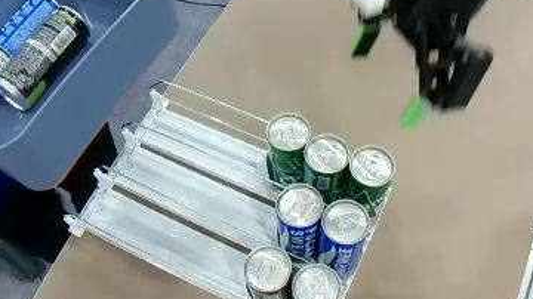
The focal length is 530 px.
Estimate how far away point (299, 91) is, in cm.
81.3
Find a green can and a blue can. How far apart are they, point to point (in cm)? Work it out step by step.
Green can: pixel (327, 153), depth ≈ 59.9 cm
Blue can: pixel (40, 5), depth ≈ 54.7 cm
Difference across the image ≈ 36.8 cm
Depth difference = 59.9 − 54.7 = 5.2 cm
Total distance = √(difference across the image² + depth difference²) = √(36.8² + 5.2²) = 37.2 cm
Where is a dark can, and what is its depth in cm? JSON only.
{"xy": [31, 71], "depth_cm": 51.3}
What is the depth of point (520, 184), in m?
0.73
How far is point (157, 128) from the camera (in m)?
0.78
